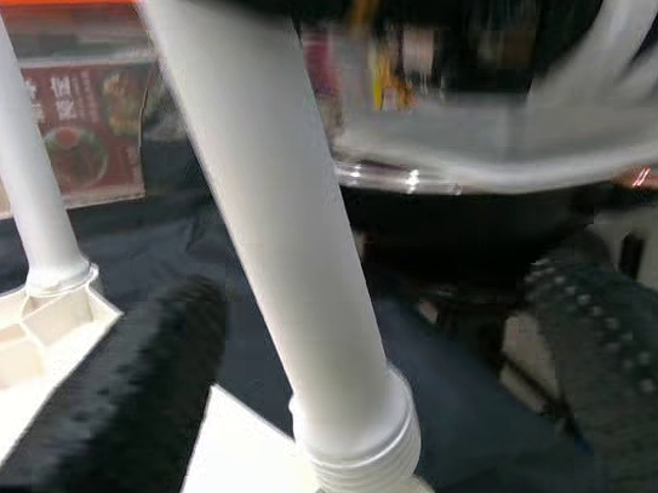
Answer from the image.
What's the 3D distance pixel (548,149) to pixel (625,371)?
0.376 metres
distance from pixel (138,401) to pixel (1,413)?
0.319 metres
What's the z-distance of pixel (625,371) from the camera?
0.067 metres
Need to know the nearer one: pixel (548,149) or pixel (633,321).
Pixel (633,321)
